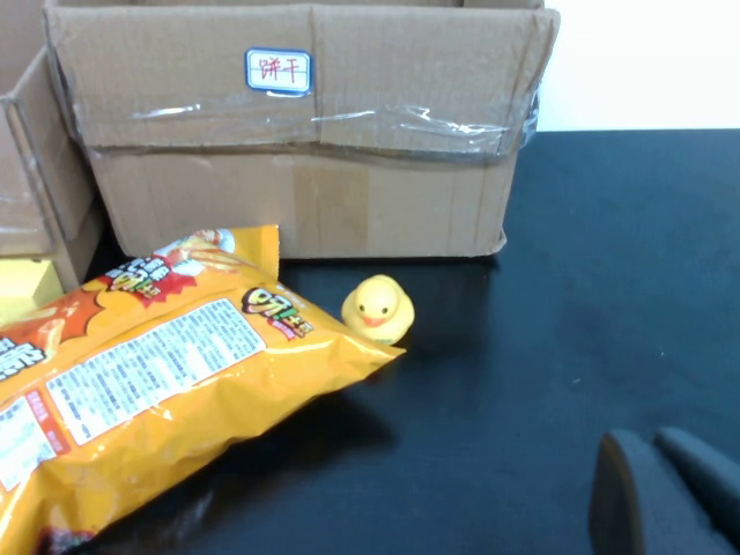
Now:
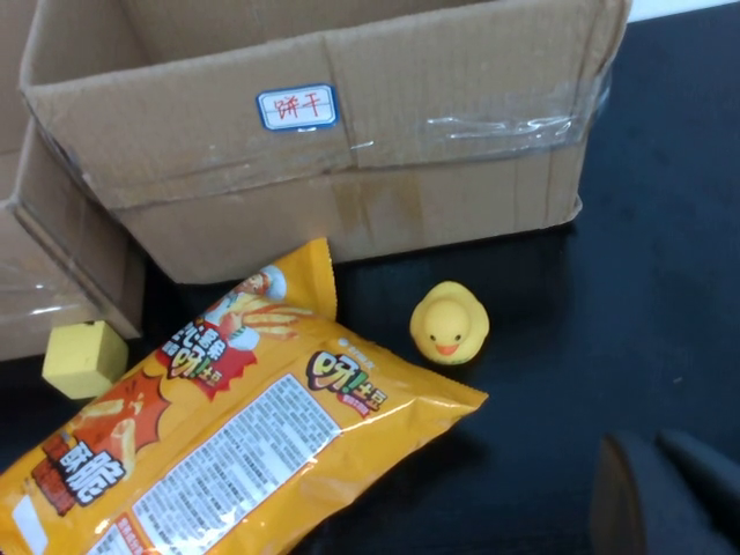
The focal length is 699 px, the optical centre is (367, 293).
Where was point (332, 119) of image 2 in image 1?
[306, 88]
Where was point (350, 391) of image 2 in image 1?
[280, 319]
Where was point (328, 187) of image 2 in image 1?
[290, 166]
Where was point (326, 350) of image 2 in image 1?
[263, 288]
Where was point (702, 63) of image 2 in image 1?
[617, 167]
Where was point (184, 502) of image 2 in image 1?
[100, 381]
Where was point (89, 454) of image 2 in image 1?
[11, 345]
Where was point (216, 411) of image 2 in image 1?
[149, 315]
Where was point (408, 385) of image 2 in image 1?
[334, 326]
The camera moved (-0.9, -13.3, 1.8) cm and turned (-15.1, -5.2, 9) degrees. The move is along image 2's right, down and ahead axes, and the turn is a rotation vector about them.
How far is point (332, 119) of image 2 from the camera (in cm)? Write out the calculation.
In image 1: (306, 88)
Lens distortion: small
Without the rotation = (306, 88) rotated by (15.1, 5.2, -9) degrees = (316, -123)
Parallax in y = -123 - 119 = -242 px
Pixels from centre = -123 - 293 = -416 px
Depth = (focal length · move down - pixels from centre · move ahead) / parallax = (699 · (-13.3) - (-416) · 1.8) / (-242) = (-9296.7 - (-748.8)) / (-242) = -8547.9 / (-242) = 35.3 cm
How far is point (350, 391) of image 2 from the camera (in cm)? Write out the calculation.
In image 1: (280, 319)
Lens distortion: small
Without the rotation = (280, 319) rotated by (15.1, 5.2, -9) degrees = (333, 142)
Parallax in y = 142 - 391 = -249 px
Pixels from centre = 142 - 293 = -151 px
Depth = (focal length · move down - pixels from centre · move ahead) / parallax = (699 · (-13.3) - (-151) · 1.8) / (-249) = (-9296.7 - (-271.8)) / (-249) = -9024.9 / (-249) = 36.2 cm
